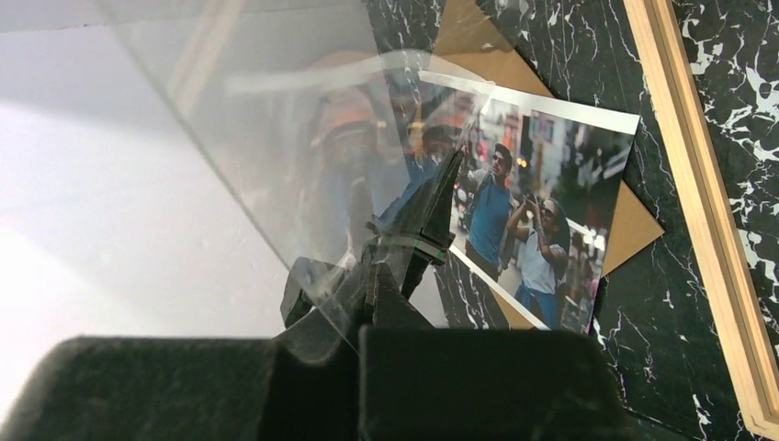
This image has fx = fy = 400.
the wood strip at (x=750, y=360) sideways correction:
right by 0.27 m
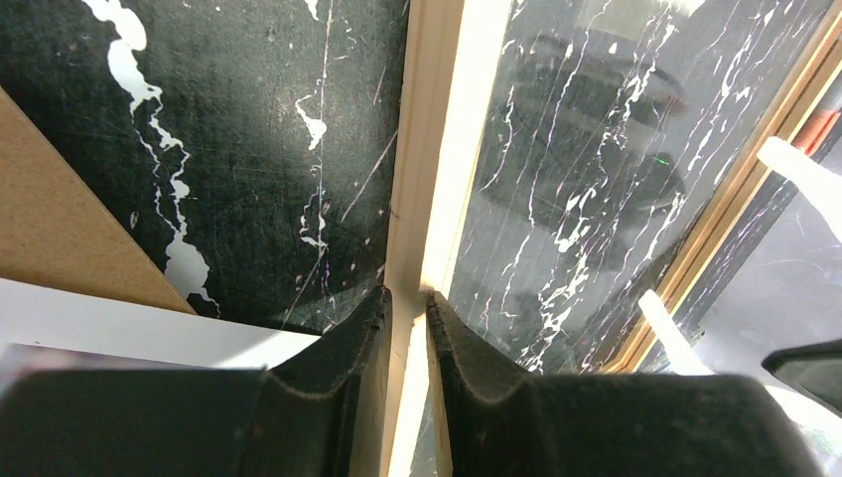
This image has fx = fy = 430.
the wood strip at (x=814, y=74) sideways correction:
right by 0.29 m
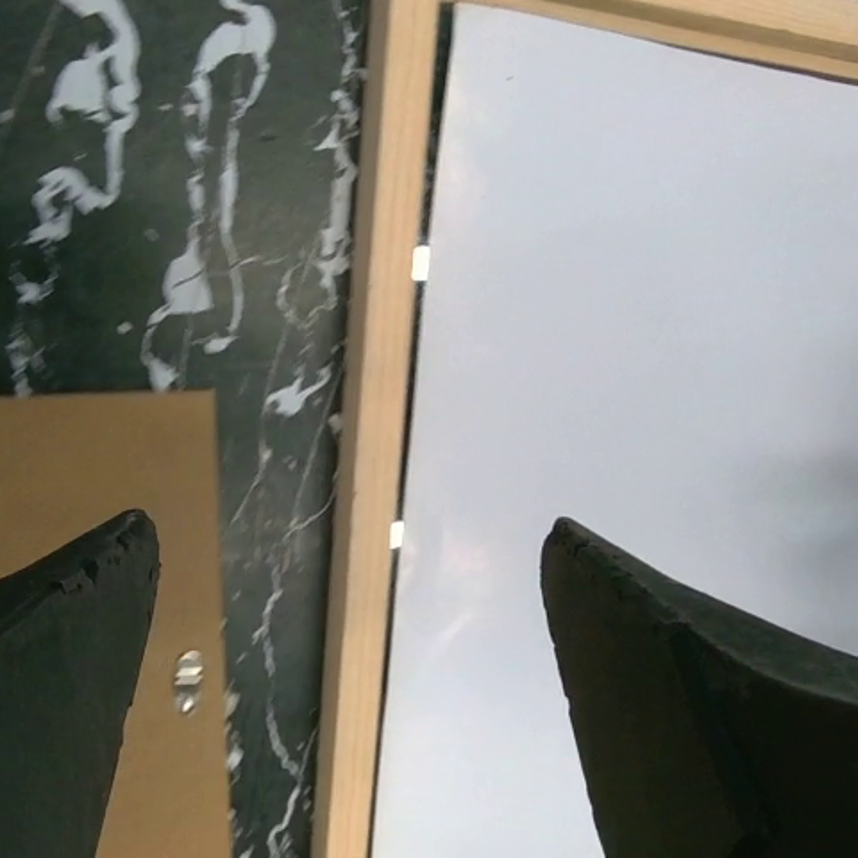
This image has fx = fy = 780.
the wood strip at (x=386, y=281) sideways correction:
right by 0.01 m
